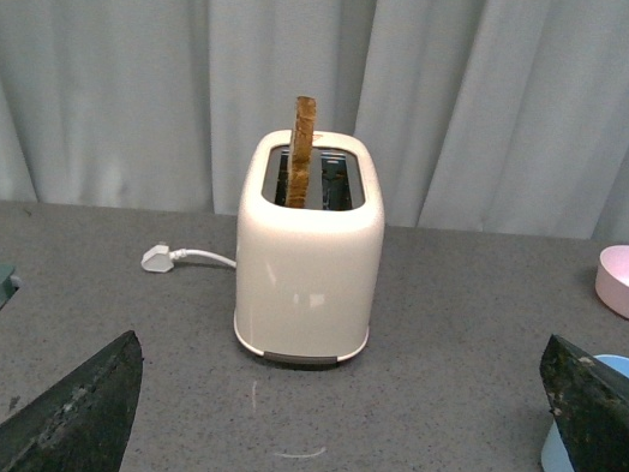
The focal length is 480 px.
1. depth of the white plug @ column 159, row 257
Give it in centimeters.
57.4 cm
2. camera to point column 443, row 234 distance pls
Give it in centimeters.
71.4 cm
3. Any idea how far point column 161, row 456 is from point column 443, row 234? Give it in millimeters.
499 mm
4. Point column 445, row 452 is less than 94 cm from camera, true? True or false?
true
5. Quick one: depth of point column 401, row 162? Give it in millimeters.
675 mm
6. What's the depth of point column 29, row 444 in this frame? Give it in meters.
0.063 m
